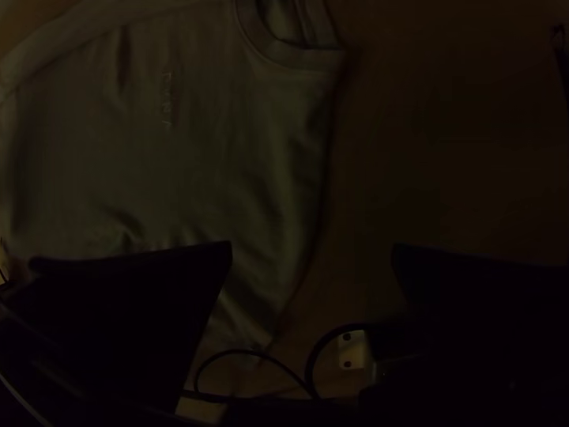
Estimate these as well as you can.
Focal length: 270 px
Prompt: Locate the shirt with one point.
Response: (172, 158)

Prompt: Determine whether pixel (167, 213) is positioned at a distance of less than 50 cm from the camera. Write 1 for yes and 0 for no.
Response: 1

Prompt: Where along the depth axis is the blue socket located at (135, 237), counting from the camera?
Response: Not in the image

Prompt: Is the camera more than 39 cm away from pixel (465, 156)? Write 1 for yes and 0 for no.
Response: 0

